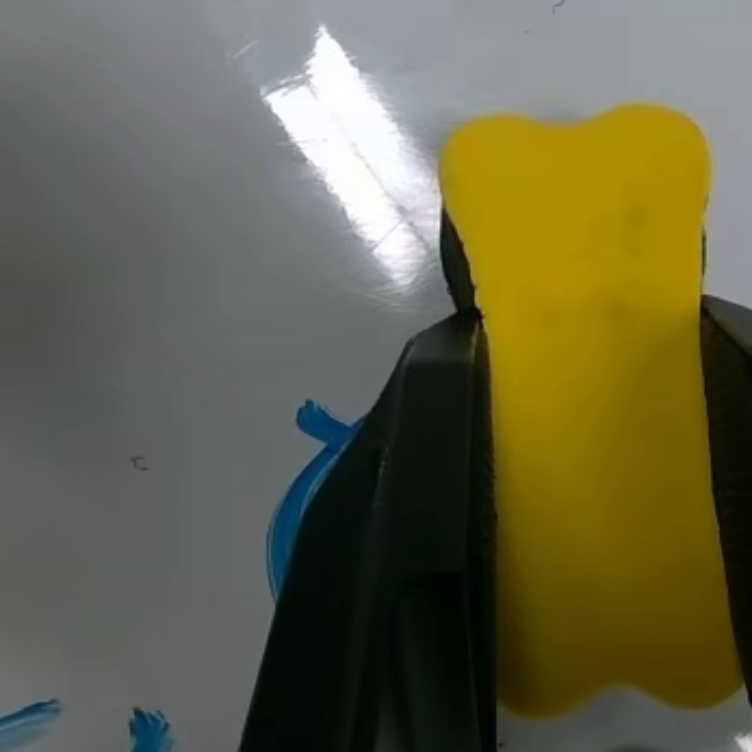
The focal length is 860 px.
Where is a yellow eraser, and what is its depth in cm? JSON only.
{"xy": [577, 217], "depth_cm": 9.5}
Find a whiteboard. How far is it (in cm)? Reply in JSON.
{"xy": [174, 1], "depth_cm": 12.2}
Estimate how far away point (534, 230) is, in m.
0.095
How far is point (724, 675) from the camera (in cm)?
8.6
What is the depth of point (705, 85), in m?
0.125
